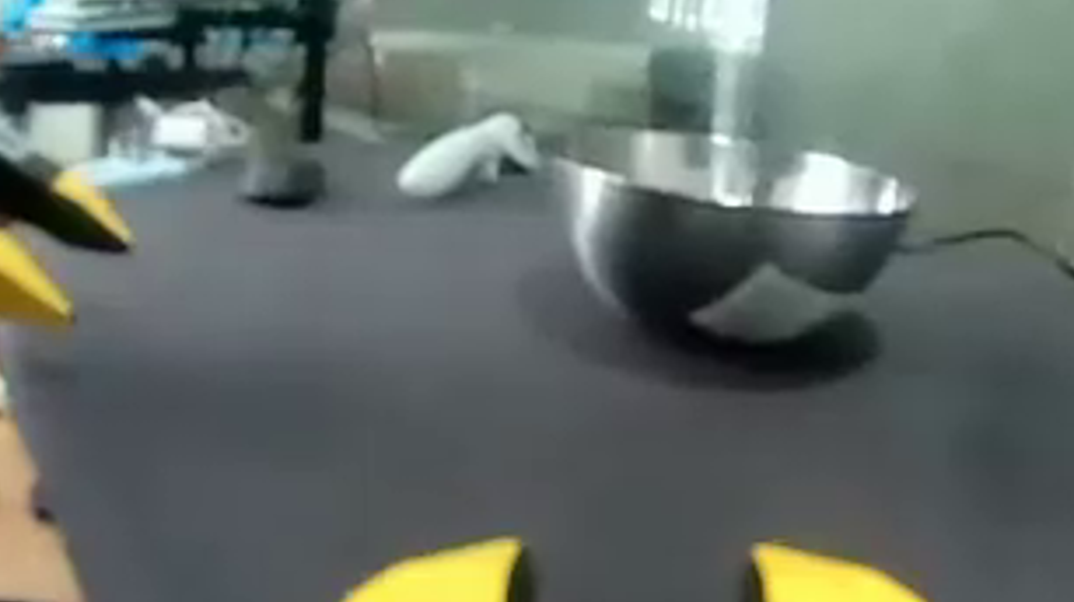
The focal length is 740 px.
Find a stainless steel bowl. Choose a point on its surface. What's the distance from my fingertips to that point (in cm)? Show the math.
Where the fingertips would meet: at (695, 513), depth: about 12.8 cm
Stainless steel bowl: at (725, 239), depth: about 30.0 cm
Forward = object depth - fingertip depth = 30.0 - 12.8 = 17.2 cm
Right of the fingertips: about 2.6 cm
Down from the fingertips: about -4.5 cm
Total distance = sqrt(forward^2 + right^2 + down^2) = sqrt(17.2^2 + 2.6^2 + (-4.5)^2) = 18.0 cm
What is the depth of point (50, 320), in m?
0.214
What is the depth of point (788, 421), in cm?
30.8
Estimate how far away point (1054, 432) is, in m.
0.313
